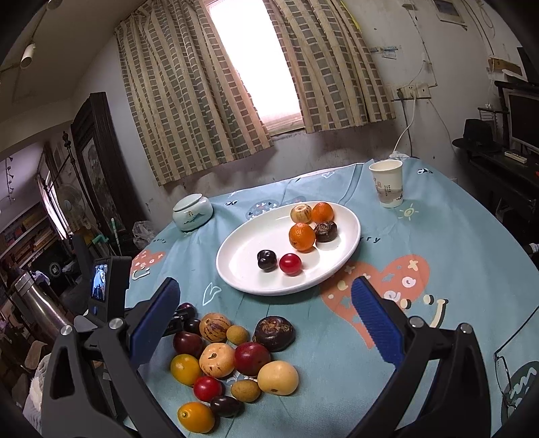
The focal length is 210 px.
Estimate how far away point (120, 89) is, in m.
1.10
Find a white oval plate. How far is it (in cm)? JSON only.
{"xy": [266, 231], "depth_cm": 44.3}
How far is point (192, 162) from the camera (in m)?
1.26
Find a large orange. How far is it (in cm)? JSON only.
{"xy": [302, 236], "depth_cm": 32.7}
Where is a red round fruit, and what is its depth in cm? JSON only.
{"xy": [251, 356], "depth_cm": 17.5}
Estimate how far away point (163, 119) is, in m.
1.11
